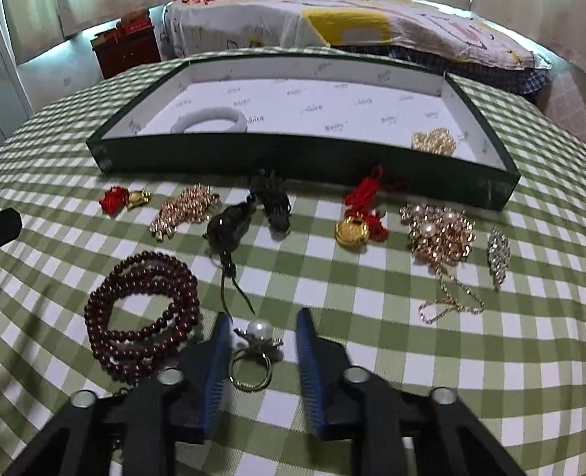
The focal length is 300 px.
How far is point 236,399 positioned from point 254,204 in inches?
4.37

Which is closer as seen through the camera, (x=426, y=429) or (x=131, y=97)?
(x=426, y=429)

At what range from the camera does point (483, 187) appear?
164 mm

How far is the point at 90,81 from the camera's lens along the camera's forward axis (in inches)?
69.47

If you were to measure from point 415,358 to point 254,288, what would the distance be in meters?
0.085

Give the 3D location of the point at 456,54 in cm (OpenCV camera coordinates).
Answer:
(50.0, -54.0, 64.7)

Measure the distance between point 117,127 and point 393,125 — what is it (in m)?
0.258

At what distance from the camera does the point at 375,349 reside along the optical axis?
0.397 ft

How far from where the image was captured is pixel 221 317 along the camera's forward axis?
110 millimetres

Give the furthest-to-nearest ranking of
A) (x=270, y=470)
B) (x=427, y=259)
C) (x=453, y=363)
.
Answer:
(x=427, y=259)
(x=453, y=363)
(x=270, y=470)

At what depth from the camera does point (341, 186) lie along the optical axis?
7.57 inches

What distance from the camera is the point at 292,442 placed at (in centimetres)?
9.5

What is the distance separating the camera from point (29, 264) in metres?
0.153

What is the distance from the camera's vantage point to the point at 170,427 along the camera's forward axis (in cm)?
5.7

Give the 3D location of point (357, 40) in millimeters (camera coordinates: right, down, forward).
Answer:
(151, -427, 525)

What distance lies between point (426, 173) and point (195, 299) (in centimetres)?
15.2

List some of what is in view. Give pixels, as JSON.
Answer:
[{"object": "bench", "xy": [512, 375]}, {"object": "pearl ring", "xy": [255, 353]}]

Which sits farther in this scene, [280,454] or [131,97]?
[131,97]
